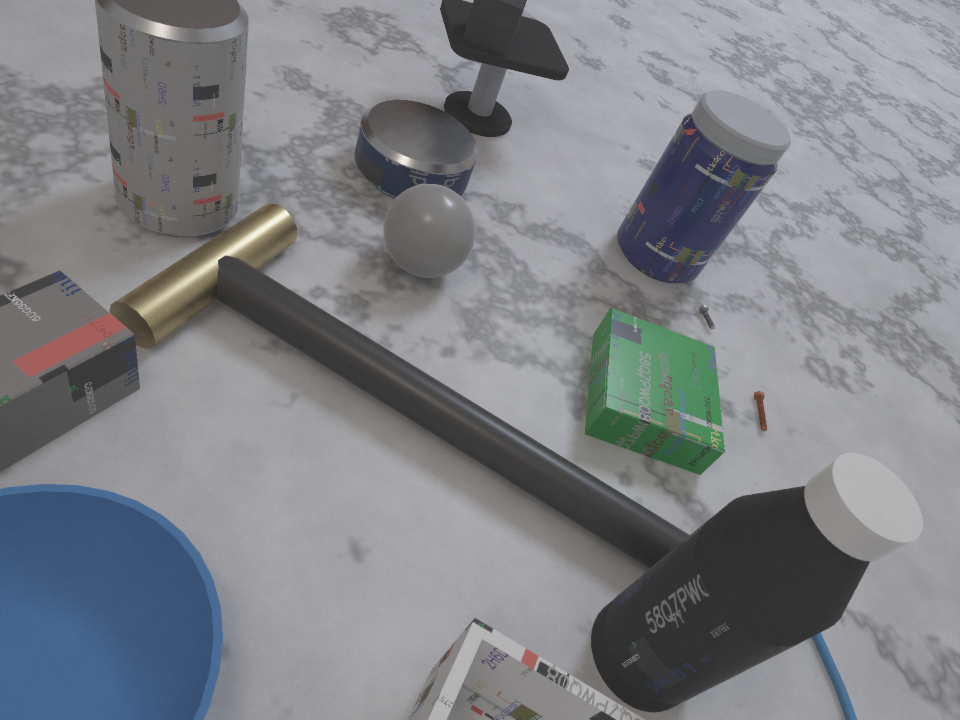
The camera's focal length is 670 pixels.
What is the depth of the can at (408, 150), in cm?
46.2
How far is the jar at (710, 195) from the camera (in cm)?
45.6
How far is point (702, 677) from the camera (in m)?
0.254
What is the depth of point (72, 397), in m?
0.277
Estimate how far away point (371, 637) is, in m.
0.274
